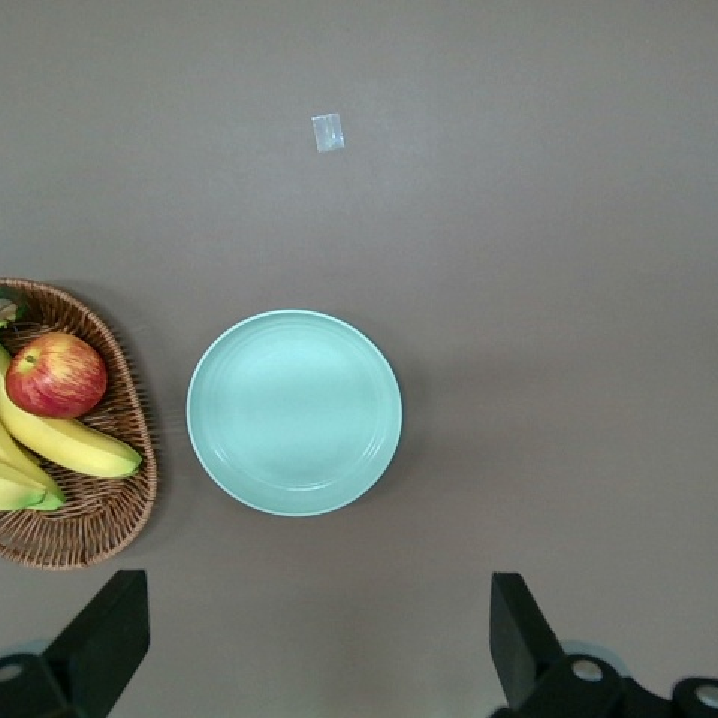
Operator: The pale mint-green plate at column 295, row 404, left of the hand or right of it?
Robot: Left for the pale mint-green plate at column 295, row 404.
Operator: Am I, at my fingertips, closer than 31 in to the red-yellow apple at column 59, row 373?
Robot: Yes.
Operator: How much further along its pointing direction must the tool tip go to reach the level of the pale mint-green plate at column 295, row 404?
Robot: 0.390 m from the fingertips.
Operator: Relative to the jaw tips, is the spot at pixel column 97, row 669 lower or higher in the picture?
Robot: The spot at pixel column 97, row 669 is lower in the picture.
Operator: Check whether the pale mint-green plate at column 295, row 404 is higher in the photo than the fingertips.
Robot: Yes.
